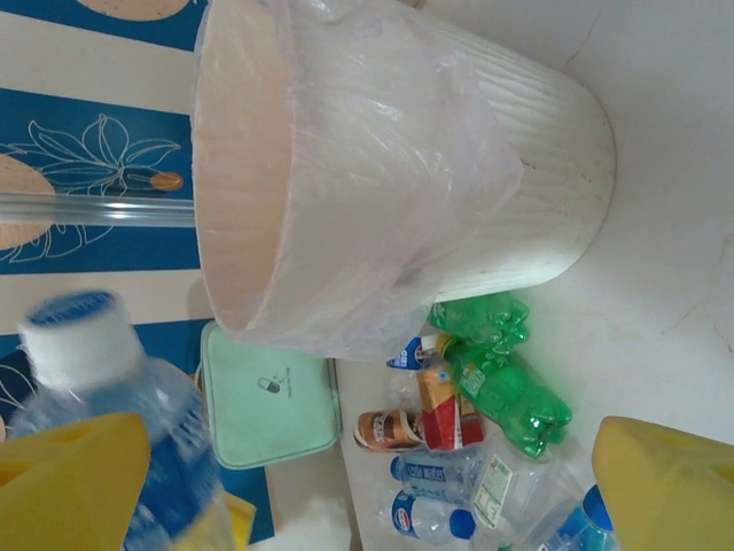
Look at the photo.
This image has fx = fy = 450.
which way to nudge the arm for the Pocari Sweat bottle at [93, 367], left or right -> left
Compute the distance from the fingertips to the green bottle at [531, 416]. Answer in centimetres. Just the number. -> 35.6
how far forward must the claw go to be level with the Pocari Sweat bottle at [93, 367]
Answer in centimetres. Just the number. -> 4.7
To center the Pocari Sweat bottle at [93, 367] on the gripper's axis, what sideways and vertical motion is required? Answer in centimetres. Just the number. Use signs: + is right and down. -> (-9.1, 2.0)
